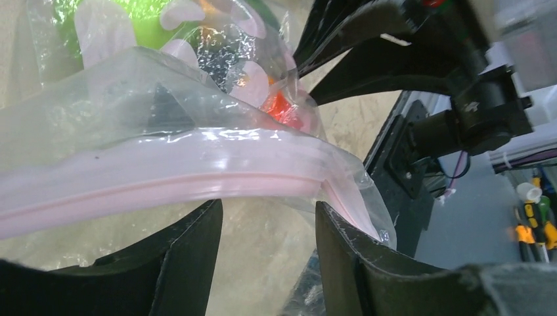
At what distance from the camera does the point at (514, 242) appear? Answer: around 60.4 cm
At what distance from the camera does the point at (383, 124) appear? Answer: around 42.2 cm
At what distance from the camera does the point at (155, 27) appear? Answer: around 15.3 cm
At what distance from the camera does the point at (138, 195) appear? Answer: around 10.0 cm
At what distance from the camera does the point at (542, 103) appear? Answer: around 30.4 cm
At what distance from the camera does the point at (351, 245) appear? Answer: around 8.6 cm
